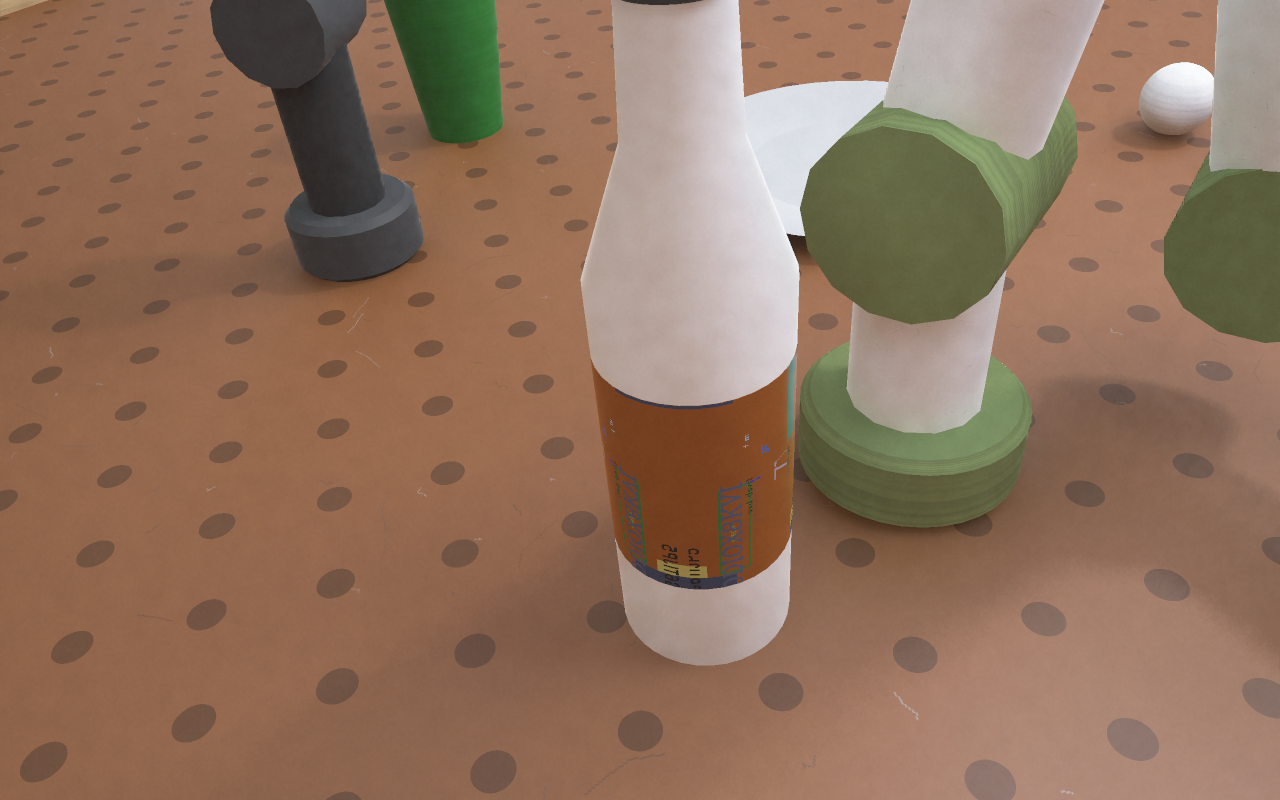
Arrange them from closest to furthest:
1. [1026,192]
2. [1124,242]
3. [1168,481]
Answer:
[1026,192], [1168,481], [1124,242]

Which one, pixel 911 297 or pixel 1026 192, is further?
pixel 911 297

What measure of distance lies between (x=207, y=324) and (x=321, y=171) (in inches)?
4.07

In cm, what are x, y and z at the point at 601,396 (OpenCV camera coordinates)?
(-1.1, -0.1, 27.8)

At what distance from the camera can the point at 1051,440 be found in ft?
1.322

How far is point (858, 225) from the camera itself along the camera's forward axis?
30.9 cm

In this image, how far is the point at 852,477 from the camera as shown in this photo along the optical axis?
364 mm

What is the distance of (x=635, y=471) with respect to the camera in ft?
0.925

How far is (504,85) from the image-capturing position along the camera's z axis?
0.761m

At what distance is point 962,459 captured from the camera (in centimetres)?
34.9

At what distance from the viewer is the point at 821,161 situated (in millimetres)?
304

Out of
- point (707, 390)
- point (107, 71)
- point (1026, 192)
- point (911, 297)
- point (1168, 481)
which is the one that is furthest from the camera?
point (107, 71)

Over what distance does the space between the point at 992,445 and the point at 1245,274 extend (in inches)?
4.12

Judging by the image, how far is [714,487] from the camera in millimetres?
277

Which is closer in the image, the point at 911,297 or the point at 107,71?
the point at 911,297

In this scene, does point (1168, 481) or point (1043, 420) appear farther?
point (1043, 420)

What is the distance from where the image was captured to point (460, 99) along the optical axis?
65.9 cm

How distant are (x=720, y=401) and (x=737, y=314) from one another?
0.086 ft

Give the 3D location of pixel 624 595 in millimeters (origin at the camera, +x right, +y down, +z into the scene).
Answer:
(-5, 69, 340)

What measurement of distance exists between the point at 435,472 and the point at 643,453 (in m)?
0.168

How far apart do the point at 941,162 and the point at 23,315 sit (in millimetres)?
509

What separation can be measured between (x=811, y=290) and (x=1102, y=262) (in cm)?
15.2

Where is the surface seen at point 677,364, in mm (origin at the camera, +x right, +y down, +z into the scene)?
(10, -9, 250)
